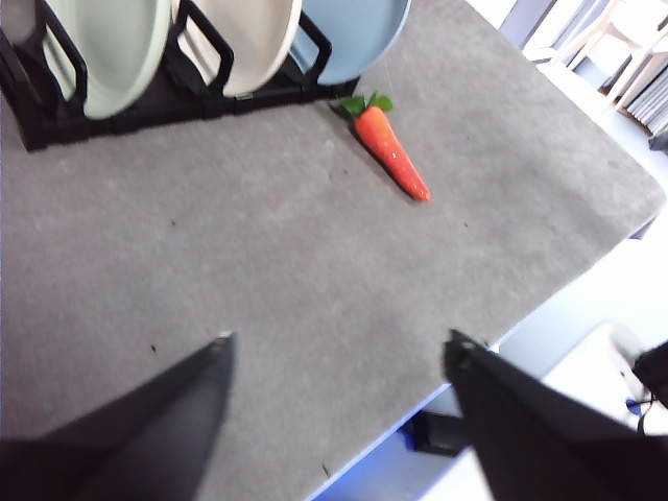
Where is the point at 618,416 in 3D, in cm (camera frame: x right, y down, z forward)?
(28.8, 17.3, 49.6)

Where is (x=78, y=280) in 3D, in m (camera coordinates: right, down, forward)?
(-0.205, 0.023, 0.371)

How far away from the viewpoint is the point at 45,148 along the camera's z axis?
0.43 m

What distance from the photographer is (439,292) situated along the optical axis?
51.0cm

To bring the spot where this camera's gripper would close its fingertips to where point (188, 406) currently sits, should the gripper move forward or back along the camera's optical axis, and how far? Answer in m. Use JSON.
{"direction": "back", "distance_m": 0.033}

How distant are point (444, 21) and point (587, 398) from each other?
0.76 metres

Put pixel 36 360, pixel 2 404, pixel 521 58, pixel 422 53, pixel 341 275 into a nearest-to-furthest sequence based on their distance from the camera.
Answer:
1. pixel 2 404
2. pixel 36 360
3. pixel 341 275
4. pixel 422 53
5. pixel 521 58

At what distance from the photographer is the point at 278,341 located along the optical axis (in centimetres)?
40.5

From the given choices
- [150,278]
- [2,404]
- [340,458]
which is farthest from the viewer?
[150,278]

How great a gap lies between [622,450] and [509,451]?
3.5 cm

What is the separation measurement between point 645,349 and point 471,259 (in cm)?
23.9

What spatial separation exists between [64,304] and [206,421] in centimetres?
30.4

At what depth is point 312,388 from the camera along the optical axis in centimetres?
39.2

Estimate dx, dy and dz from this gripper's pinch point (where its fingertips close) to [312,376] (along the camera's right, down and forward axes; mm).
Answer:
(-25, 78, 266)

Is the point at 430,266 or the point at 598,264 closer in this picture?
the point at 430,266

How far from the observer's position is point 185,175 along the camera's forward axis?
0.47 metres

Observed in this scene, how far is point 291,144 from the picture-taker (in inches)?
21.91

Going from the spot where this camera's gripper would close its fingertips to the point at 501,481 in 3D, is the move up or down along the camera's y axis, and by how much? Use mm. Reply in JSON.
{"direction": "down", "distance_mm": 22}

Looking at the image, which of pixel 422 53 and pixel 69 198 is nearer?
pixel 69 198

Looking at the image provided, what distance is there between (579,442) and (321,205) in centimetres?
45.3

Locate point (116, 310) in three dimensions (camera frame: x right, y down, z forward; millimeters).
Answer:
(-174, 46, 369)

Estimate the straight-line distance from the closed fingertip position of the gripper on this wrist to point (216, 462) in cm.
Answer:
25.2

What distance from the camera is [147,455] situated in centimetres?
8.4

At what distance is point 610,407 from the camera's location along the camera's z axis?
49.9cm

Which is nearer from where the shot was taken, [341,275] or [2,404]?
[2,404]

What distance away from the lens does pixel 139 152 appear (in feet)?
1.53

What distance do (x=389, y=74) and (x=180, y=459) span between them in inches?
28.71
